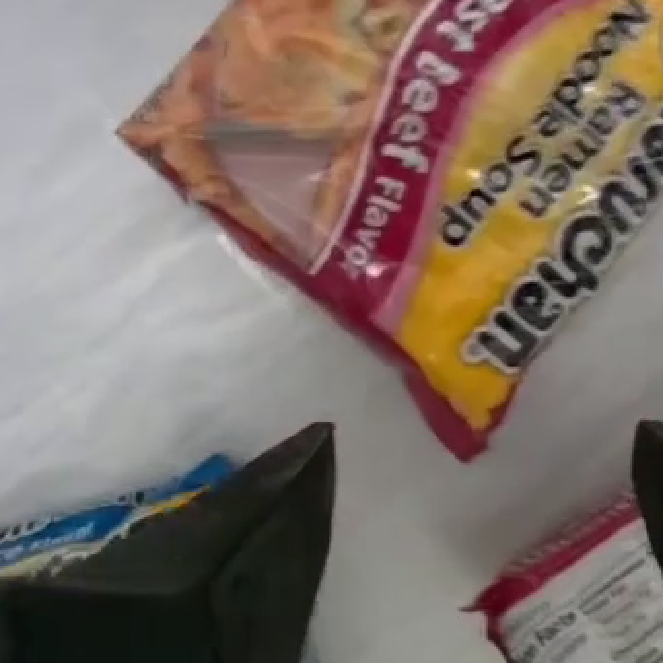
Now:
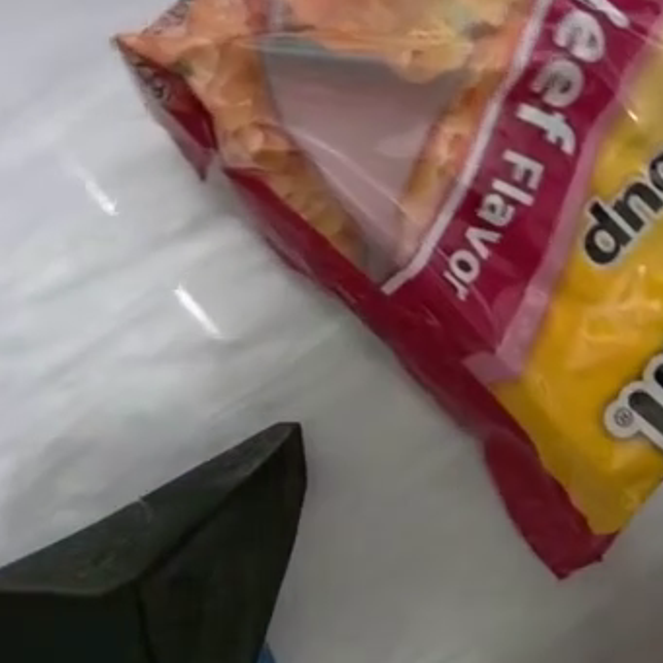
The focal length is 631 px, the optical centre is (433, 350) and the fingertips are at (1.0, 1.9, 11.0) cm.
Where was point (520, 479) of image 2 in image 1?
[425, 395]
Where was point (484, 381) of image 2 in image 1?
[385, 331]
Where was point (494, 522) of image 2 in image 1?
[415, 425]
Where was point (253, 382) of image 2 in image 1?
[239, 336]
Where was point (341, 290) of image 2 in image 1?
[284, 274]
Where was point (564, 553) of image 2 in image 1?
[462, 445]
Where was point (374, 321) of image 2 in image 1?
[310, 293]
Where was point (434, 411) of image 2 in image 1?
[365, 350]
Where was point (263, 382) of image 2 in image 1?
[246, 336]
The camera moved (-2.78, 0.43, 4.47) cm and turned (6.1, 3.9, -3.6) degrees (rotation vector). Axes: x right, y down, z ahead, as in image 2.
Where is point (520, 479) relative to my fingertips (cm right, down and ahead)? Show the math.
In image 1: (425, 395)
Lens distortion: small
Corrected for the turn = (425, 395) rotated by (-6.1, -3.9, 3.6) degrees = (377, 462)
Parallax in x = 377 − 520 = -143 px
Pixels from centre = 377 − 433 = -56 px
Depth = (focal length × move right − pixels from centre × move ahead) ÷ parallax = (631 × (-2.78) − (-56) × 4.47) ÷ (-143) = (-1754.18 − (-250.32)) ÷ (-143) = -1503.86 ÷ (-143) = 10.5 cm
Right of the camera = (x − centre x) × depth ÷ focal length = (520 − 433) × 10.5 ÷ 631 = 1.4 cm
Down from the camera = (y − centre y) × depth ÷ focal length = (479 − 350) × 10.5 ÷ 631 = 2.1 cm
From the fingertips = (right, down, depth) − fingertips = (1.4, 2.1, 10.5) − (1.0, 1.9, 11.0) = (0.4, 0.2, -0.5) cm
Between the fingers? yes
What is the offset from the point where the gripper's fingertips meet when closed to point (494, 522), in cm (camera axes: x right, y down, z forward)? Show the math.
In image 1: (415, 425)
Lens distortion: small
Corrected for the turn = (415, 425) rotated by (-6.1, -3.9, 3.6) degrees = (364, 492)
Parallax in x = 364 − 494 = -130 px
Pixels from centre = 364 − 433 = -69 px
Depth = (focal length × move right − pixels from centre × move ahead) ÷ parallax = (631 × (-2.78) − (-69) × 4.47) ÷ (-130) = (-1754.18 − (-308.43)) ÷ (-130) = -1445.75 ÷ (-130) = 11.1 cm
Right of the camera = (x − centre x) × depth ÷ focal length = (494 − 433) × 11.1 ÷ 631 = 1.1 cm
Down from the camera = (y − centre y) × depth ÷ focal length = (522 − 350) × 11.1 ÷ 631 = 3.0 cm
From the fingertips = (right, down, depth) − fingertips = (1.1, 3.0, 11.1) − (1.0, 1.9, 11.0) = (0.1, 1.1, 0.1) cm
Between the fingers? maybe
